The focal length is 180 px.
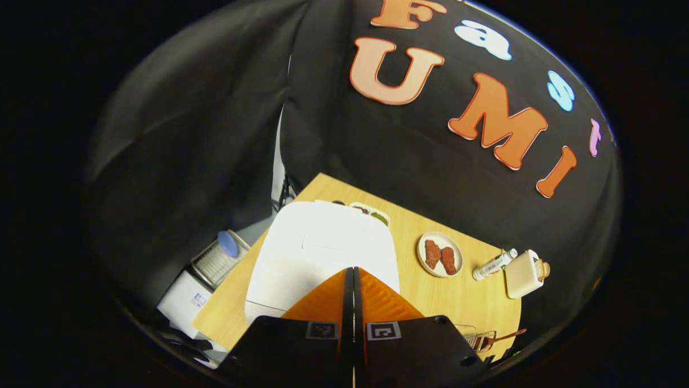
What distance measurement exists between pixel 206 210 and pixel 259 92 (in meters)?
0.613

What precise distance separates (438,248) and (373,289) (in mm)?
565

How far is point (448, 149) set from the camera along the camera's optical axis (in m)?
0.579

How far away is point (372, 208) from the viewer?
66.5 cm

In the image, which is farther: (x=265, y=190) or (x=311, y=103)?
(x=265, y=190)

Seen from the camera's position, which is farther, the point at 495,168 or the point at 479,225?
the point at 479,225

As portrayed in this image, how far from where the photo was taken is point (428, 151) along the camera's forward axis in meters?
0.623

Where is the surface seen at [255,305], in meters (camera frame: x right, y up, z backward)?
(-0.107, -0.149, -0.158)

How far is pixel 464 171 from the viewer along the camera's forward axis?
598 millimetres

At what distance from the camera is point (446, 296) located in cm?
41.1

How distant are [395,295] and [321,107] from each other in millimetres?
786

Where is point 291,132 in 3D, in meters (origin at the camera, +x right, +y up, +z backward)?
(-0.263, 0.345, -0.823)

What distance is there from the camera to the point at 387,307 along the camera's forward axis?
84 millimetres

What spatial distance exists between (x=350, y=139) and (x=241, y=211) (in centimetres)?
74.4

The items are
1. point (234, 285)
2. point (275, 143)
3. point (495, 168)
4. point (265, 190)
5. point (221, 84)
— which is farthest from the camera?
point (265, 190)

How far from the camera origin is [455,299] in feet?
1.312

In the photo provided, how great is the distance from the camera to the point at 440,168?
64.1cm

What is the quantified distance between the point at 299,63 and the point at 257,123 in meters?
0.353

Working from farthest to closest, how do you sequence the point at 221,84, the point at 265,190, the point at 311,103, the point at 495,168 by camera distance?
the point at 265,190, the point at 311,103, the point at 495,168, the point at 221,84

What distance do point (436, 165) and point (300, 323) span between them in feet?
2.372

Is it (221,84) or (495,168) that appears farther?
(495,168)

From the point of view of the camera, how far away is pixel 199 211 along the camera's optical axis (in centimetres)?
59.4

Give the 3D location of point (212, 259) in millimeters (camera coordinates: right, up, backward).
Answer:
(-794, -432, -805)
